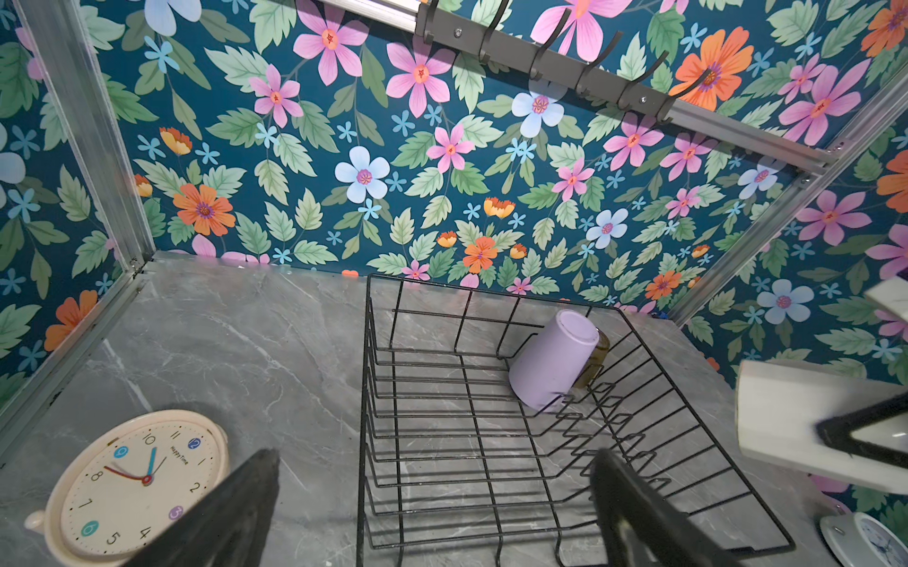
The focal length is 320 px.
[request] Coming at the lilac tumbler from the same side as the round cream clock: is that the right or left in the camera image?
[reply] left
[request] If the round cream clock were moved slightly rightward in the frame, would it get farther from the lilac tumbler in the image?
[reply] no
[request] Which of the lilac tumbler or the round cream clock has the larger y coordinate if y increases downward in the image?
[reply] the round cream clock
